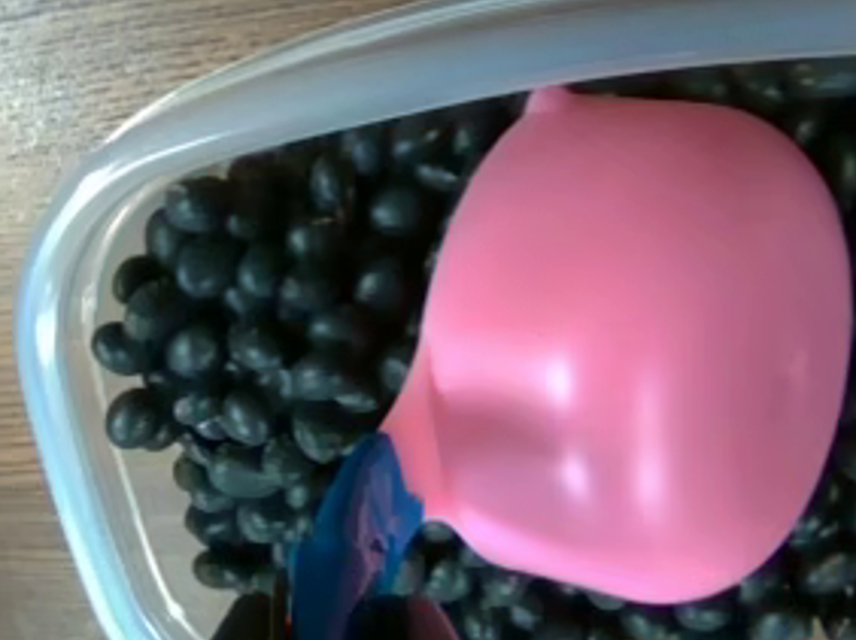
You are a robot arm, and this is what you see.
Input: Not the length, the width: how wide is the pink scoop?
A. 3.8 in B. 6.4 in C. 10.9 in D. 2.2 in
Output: D.
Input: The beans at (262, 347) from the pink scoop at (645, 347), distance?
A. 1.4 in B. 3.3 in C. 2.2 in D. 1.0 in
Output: C.
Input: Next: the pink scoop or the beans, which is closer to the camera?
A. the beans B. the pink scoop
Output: B.
